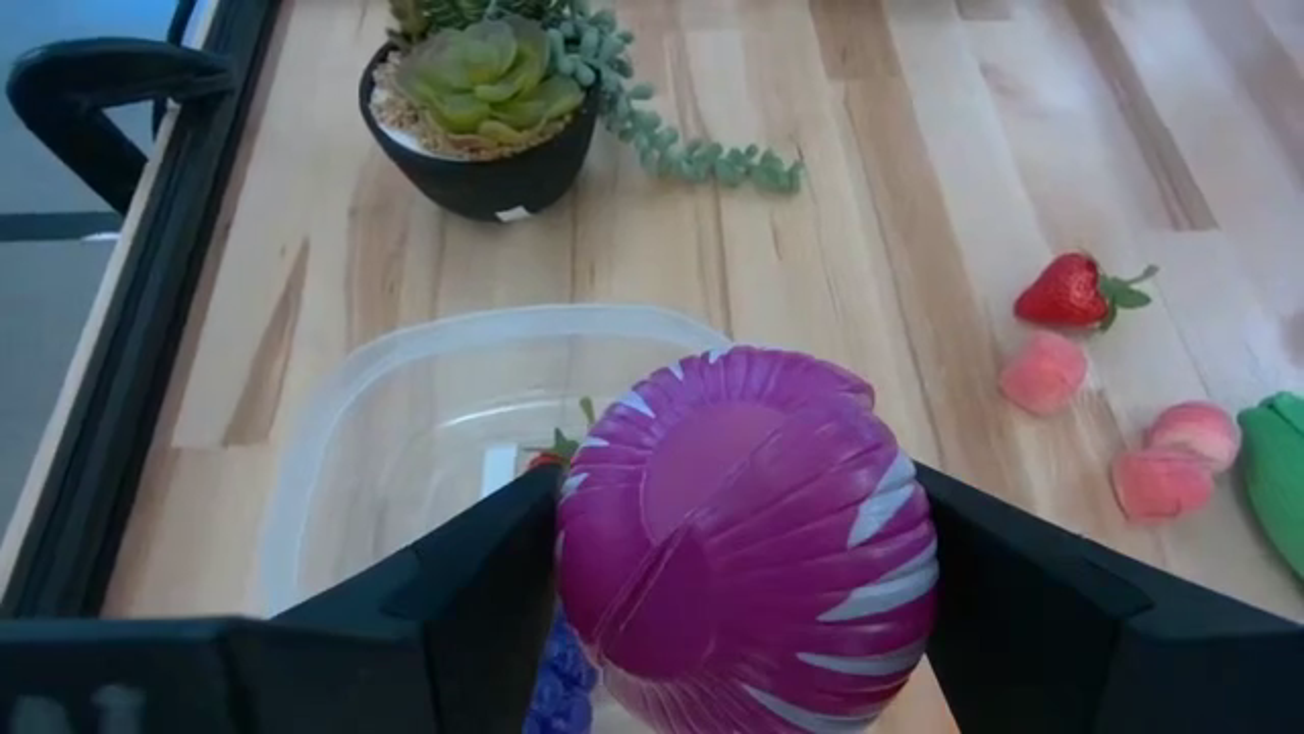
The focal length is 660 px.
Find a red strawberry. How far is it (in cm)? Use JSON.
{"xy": [1074, 296], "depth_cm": 27.3}
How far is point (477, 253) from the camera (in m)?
0.31
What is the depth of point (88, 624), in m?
0.04
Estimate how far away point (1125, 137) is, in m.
0.34
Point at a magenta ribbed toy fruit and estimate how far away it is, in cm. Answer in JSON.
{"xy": [748, 541], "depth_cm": 7.4}
